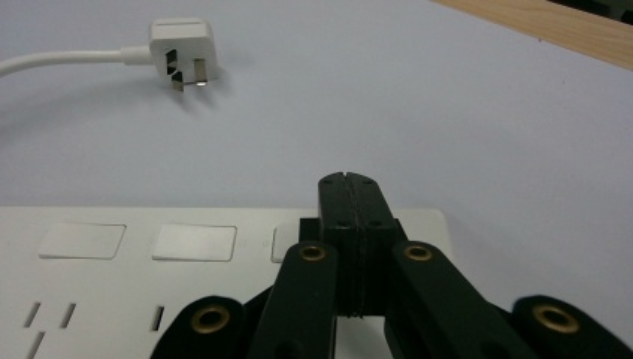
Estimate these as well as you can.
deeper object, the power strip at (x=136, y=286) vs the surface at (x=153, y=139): surface at (x=153, y=139)
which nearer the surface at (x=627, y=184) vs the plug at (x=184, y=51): surface at (x=627, y=184)
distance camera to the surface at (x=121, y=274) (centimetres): 11.3
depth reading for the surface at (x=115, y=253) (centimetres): 11.7
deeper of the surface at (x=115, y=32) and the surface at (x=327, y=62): surface at (x=115, y=32)
